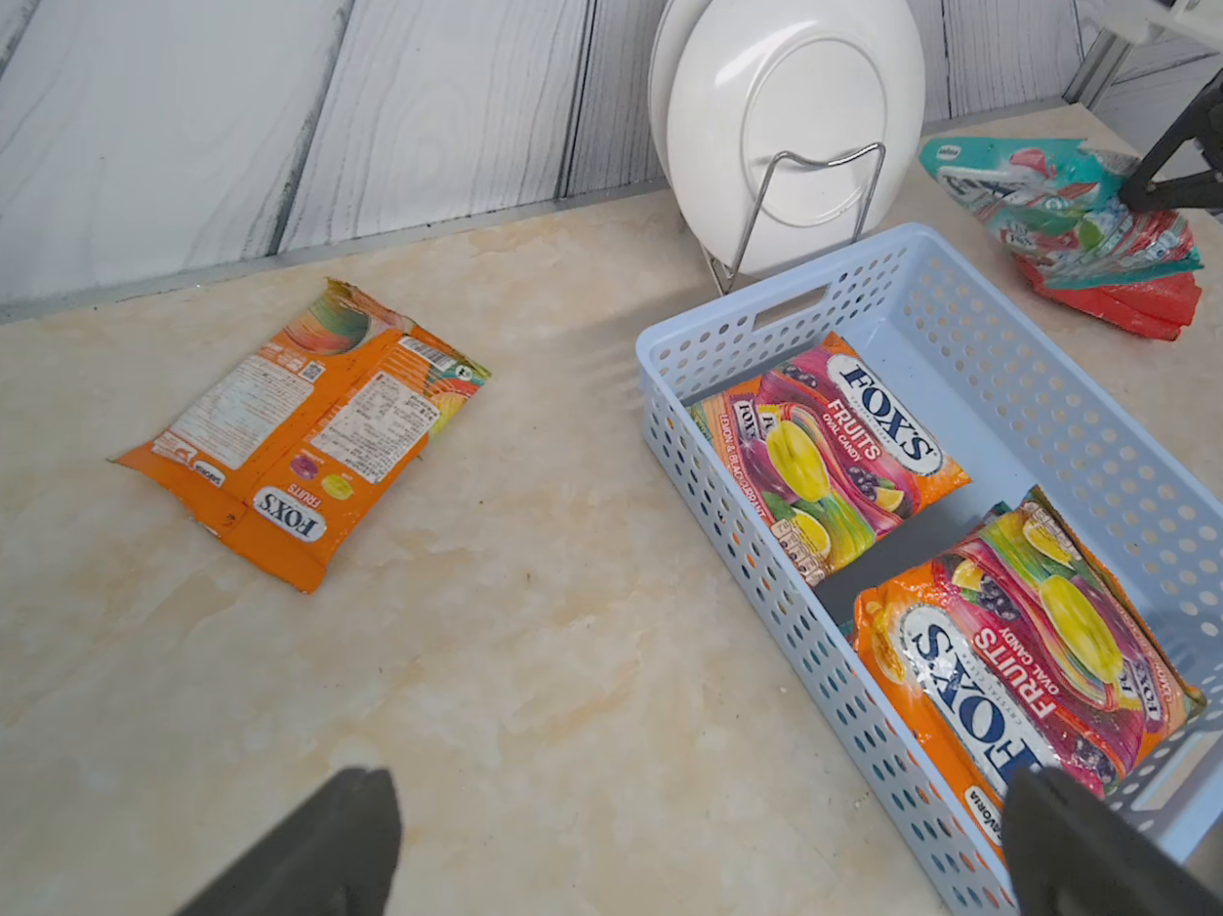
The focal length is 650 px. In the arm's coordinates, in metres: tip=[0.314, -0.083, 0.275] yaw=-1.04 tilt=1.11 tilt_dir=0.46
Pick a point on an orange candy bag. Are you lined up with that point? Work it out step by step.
Orange candy bag: pixel (309, 434)
Going straight down, the gripper lands at: (602, 883)
Error right in the picture: about -0.186 m
Error up in the picture: about 0.202 m
Picture right, in the arm's axes = (cos(yaw), sin(yaw)) = (cos(-1.04), sin(-1.04)) = (0.506, -0.862)
Picture up, in the arm's axes = (-sin(yaw), cos(yaw)) = (0.862, 0.506)
Move = error right * picture right + error up * picture up = -0.186 * (0.506, -0.862) + 0.202 * (0.862, 0.506) = (0.080, 0.263) m
New position = tip + move = (0.314, -0.083) + (0.080, 0.263) = (0.394, 0.180) m
Length of the move = sqrt(0.080^2 + 0.263^2) = 0.275 m
Lined up (within 0.02 m)? 0.275 >= 0.02, so no
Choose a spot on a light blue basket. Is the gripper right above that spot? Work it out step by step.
Light blue basket: pixel (988, 392)
Going straight down, the gripper lands at: (602, 883)
Error right in the picture: about 0.259 m
Error up in the picture: about 0.278 m
Picture right, in the arm's axes = (cos(yaw), sin(yaw)) = (cos(-1.04), sin(-1.04)) = (0.506, -0.862)
Picture up, in the arm's axes = (-sin(yaw), cos(yaw)) = (0.862, 0.506)
Move = error right * picture right + error up * picture up = 0.259 * (0.506, -0.862) + 0.278 * (0.862, 0.506) = (0.371, -0.083) m
New position = tip + move = (0.314, -0.083) + (0.371, -0.083) = (0.685, -0.166) m
Length of the move = sqrt(0.371^2 + (-0.083)^2) = 0.380 m
Lined up (within 0.02 m)? 0.380 >= 0.02, so no
